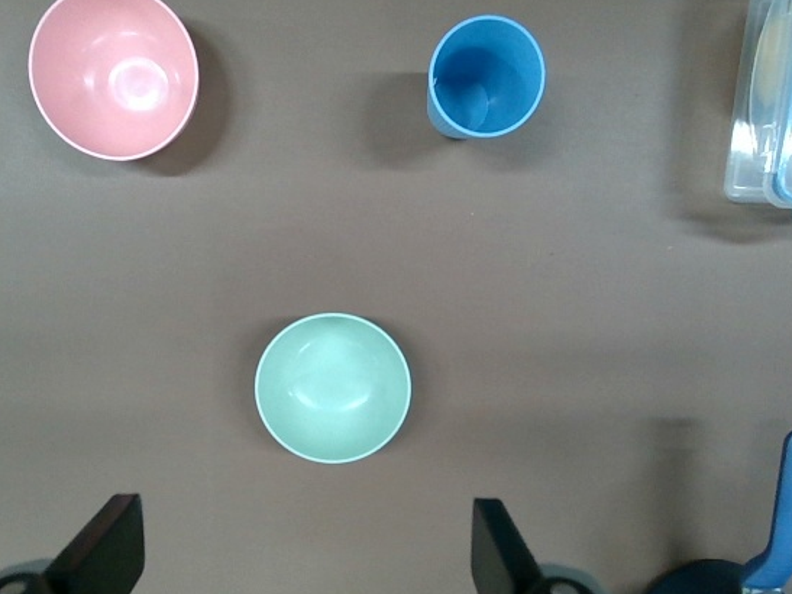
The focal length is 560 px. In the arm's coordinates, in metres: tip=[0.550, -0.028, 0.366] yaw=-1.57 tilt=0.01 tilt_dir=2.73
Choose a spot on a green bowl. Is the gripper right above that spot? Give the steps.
Green bowl: pixel (332, 375)
Where the gripper would land: (335, 322)
Error right in the image: about -0.005 m
Error up in the image: about -0.053 m
Image right, in the arm's axes = (cos(yaw), sin(yaw)) = (cos(-1.57), sin(-1.57)) = (0.001, -1.000)
Image up, in the arm's axes = (-sin(yaw), cos(yaw)) = (1.000, 0.001)
Move = error right * image right + error up * image up = -0.005 * (0.001, -1.000) + (-0.053) * (1.000, 0.001) = (-0.053, 0.005) m
Goal = tip + move = (0.550, -0.028) + (-0.053, 0.005) = (0.497, -0.023) m
Length of the move = sqrt((-0.053)^2 + 0.005^2) = 0.053 m
Lined up (within 0.02 m)? 0.053 >= 0.02, so no
